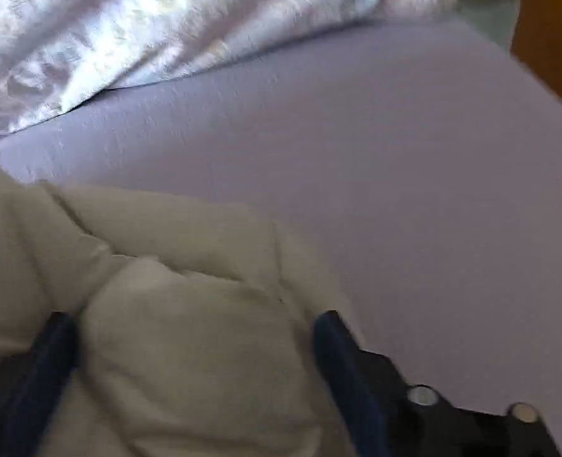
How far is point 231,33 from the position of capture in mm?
279

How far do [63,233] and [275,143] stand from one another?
158mm

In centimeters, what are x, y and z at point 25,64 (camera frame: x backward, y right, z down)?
(-25.9, -21.3, -14.4)

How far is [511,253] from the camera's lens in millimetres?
186

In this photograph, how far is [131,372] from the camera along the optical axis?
0.315 feet

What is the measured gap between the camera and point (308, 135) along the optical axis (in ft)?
0.805

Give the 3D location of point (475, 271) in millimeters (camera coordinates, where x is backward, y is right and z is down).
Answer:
(-182, 102, 22)

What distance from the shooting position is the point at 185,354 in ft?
0.326

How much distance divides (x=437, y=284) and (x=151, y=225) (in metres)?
0.137

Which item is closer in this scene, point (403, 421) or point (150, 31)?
point (403, 421)

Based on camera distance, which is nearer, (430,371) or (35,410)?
(35,410)

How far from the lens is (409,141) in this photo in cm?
23.6

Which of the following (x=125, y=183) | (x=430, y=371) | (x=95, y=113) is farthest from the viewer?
(x=95, y=113)

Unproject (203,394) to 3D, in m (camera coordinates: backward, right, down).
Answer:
(-0.095, -0.019, 0.044)

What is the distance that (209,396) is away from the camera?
0.312ft

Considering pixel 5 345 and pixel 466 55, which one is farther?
pixel 466 55

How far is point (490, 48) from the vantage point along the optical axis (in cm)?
30.0

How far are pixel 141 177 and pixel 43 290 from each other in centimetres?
14.3

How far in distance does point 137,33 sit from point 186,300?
0.247 meters

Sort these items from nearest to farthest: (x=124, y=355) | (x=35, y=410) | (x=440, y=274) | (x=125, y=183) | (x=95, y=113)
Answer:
(x=35, y=410) → (x=124, y=355) → (x=440, y=274) → (x=125, y=183) → (x=95, y=113)

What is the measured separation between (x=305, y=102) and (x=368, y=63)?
7.3 centimetres

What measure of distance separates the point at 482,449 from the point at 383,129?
8.20 inches

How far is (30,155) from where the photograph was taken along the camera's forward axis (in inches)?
10.35
